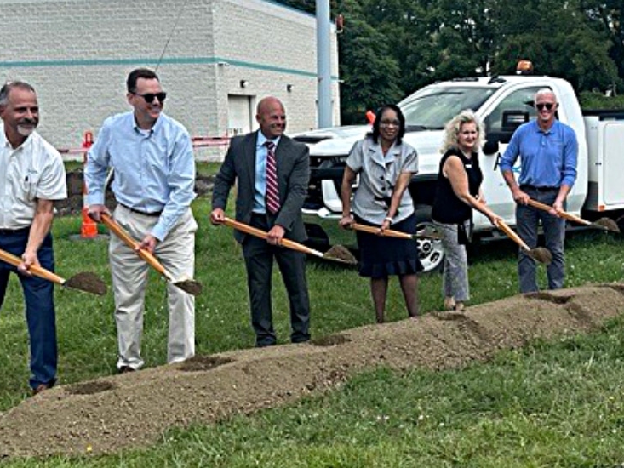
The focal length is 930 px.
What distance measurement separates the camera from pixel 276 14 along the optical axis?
34.8 meters

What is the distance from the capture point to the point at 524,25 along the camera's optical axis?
2208 inches

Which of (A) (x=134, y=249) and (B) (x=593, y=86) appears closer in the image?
(A) (x=134, y=249)

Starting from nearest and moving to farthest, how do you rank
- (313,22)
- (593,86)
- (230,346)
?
(230,346)
(313,22)
(593,86)

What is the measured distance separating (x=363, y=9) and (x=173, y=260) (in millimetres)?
63356

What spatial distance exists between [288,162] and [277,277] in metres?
3.52

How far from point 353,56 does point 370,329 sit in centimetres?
4850

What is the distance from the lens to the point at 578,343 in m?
6.52

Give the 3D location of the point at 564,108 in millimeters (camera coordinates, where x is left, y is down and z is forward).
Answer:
(-2808, -1396, 10472)

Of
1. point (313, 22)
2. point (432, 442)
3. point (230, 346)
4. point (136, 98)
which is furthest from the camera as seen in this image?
point (313, 22)

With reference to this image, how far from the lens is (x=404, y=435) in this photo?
15.8 ft

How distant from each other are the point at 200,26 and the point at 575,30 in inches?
1119

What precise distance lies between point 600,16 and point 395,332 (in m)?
54.4

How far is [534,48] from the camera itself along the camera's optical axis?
52.6 metres

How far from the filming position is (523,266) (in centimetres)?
805

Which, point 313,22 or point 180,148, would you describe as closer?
point 180,148

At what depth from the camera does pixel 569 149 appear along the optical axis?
789 centimetres

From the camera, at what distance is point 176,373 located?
536 cm

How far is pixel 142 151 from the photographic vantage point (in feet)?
19.2

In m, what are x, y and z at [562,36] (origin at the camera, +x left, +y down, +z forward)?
(-13.68, -10.83, 51.54)

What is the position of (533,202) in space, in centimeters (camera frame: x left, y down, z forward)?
(-185, -27, 788)

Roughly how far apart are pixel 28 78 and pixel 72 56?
5.74 ft

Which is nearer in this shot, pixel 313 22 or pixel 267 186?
pixel 267 186
